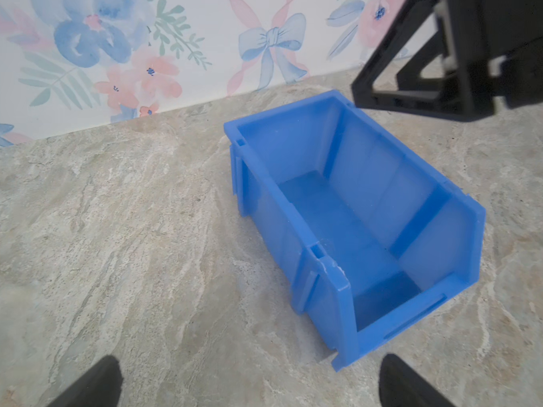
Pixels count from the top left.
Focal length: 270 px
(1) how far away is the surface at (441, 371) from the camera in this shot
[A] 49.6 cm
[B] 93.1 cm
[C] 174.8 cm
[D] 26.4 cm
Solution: D
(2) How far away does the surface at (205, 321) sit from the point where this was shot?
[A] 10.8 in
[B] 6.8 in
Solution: A
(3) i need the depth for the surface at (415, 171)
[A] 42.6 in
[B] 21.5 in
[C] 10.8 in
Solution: C
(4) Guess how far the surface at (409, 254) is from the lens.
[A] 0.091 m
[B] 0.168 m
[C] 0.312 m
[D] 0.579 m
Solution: C
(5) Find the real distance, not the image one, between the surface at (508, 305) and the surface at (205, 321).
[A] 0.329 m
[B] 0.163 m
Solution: A
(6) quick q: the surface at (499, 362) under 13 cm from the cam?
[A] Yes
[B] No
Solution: B
